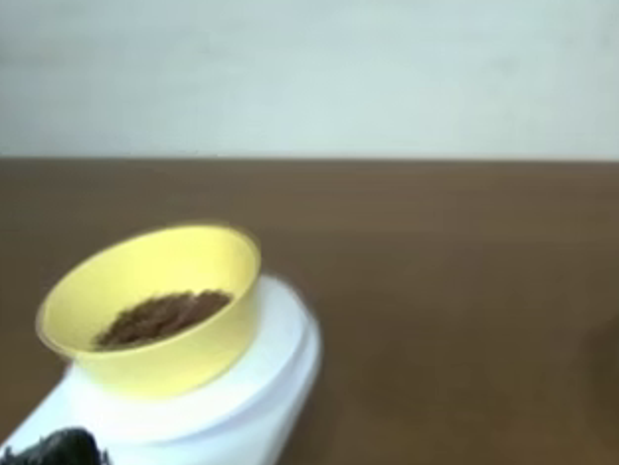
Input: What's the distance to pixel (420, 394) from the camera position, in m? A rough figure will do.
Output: 0.38 metres
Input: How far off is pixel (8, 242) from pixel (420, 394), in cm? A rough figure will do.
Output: 45 centimetres
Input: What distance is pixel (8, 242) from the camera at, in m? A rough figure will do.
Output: 0.66 metres
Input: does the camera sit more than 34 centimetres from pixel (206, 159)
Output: yep
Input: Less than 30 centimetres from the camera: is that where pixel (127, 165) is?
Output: nope
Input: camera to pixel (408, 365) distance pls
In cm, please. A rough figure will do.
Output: 40 centimetres
